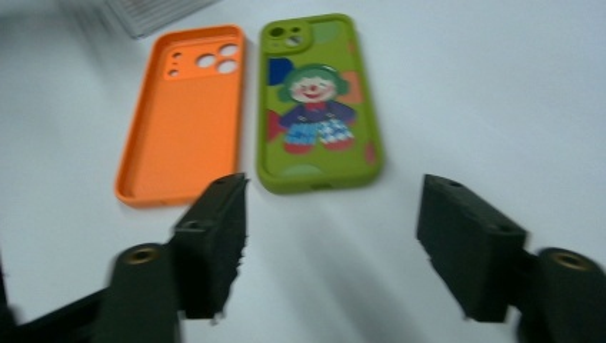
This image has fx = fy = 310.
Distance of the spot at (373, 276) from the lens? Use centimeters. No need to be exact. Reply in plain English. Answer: Around 16 cm.
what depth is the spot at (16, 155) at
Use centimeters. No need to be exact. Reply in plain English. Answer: The spot at (16, 155) sits about 23 cm away.
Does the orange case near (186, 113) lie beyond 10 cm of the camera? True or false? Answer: True
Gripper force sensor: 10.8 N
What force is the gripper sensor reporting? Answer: The gripper sensor is reporting 10.8 N.
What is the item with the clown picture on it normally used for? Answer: Protecting a phone
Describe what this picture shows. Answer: An open black gripper is over a white surface where a plain orange phone case lies beside a green one decorated with a clown, with part of a grey object at the top edge.
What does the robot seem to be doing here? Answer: Possibly reaching to pick up a phone case
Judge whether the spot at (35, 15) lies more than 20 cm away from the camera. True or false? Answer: True
